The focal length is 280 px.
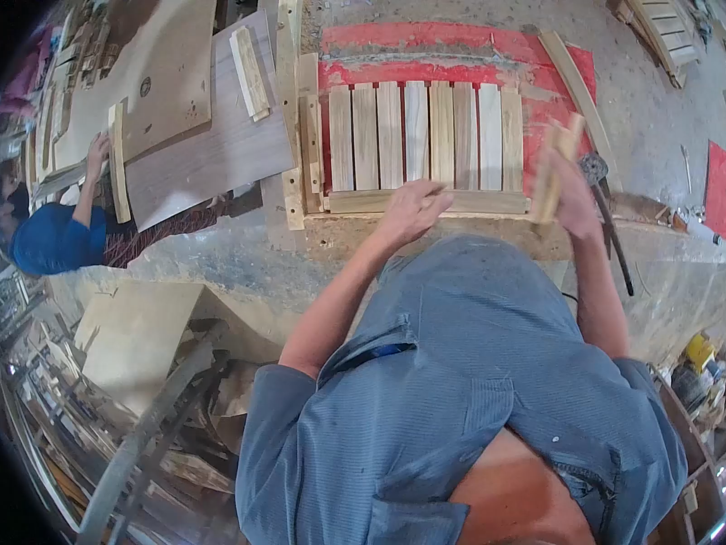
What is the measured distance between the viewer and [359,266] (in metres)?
0.415

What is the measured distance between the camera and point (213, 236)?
1556 millimetres

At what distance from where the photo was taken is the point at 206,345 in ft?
5.266

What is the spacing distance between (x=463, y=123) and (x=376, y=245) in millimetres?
313

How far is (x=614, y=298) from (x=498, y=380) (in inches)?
11.75

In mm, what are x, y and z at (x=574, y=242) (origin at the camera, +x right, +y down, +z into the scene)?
(324, -44, 337)

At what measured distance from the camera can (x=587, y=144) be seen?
16.38 inches

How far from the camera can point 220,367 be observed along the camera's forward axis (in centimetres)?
182.8

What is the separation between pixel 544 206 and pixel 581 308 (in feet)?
0.571

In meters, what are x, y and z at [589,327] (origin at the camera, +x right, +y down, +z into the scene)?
(0.339, 0.087, 0.313)

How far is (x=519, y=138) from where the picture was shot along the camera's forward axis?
0.456m

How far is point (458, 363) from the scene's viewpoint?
205 mm

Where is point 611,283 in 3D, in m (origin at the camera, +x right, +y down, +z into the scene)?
(0.372, 0.020, 0.296)

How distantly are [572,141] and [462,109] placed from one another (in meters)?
0.245

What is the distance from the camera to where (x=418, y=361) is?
0.710 feet

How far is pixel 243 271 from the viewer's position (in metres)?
1.616

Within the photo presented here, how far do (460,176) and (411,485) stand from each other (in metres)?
0.532
